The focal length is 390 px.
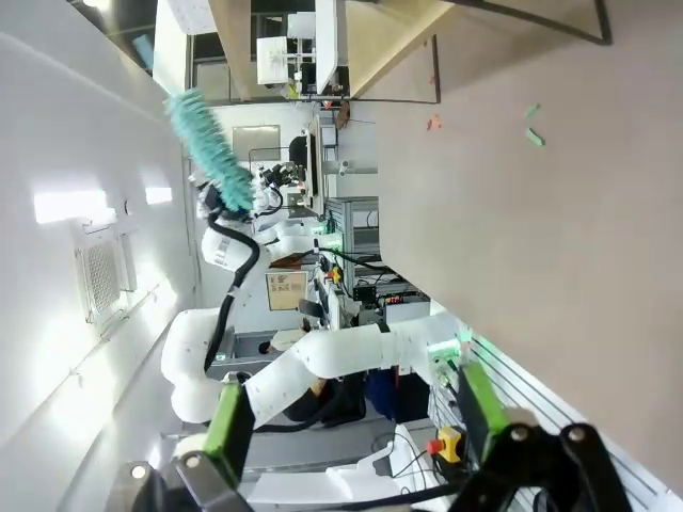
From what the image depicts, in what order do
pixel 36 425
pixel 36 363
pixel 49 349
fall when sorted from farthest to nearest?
pixel 49 349 → pixel 36 363 → pixel 36 425

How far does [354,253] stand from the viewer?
7.858ft

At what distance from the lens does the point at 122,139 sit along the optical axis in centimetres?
318.4

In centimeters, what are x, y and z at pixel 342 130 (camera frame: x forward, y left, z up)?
(478.7, -0.9, 171.7)

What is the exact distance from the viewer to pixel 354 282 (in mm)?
2429

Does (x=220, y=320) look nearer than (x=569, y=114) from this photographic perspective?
No

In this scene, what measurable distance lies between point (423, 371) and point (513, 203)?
583 millimetres

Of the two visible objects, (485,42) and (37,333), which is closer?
(485,42)

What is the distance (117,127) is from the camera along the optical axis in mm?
3045

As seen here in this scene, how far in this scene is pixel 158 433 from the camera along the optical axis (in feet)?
11.679

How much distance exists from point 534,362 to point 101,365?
3.044 metres

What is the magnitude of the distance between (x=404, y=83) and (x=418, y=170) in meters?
0.203

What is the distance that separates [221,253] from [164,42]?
18.603 feet

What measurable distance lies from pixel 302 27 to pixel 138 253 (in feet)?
10.683

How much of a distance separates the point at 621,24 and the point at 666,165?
0.445ft

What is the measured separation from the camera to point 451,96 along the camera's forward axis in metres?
0.578

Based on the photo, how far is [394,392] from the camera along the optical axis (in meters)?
2.240

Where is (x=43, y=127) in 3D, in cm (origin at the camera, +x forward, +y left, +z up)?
(183.0, 191.5, 87.3)

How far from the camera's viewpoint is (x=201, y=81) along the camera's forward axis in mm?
5412

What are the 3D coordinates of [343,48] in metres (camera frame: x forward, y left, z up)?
(1.528, -0.008, 0.953)

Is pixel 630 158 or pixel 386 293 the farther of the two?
pixel 386 293

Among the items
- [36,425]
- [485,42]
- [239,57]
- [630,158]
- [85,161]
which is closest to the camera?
[630,158]

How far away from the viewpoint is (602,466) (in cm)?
7.7
